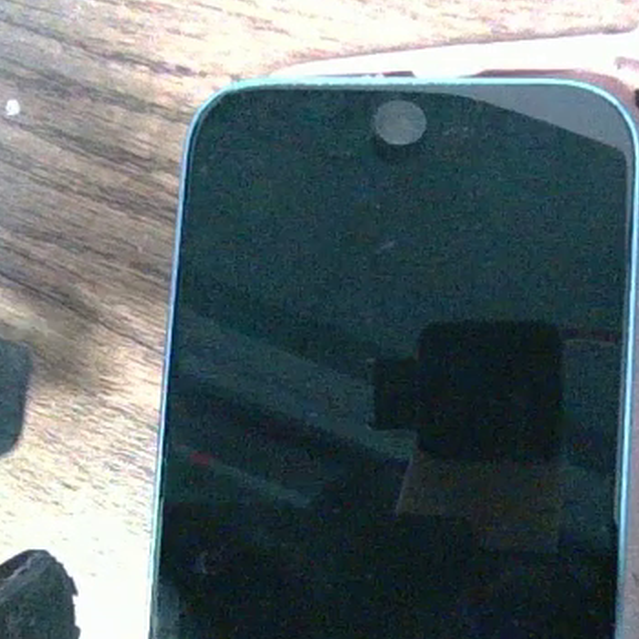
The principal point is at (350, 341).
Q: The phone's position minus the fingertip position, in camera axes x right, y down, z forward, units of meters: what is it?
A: (0.005, -0.017, 0.007)
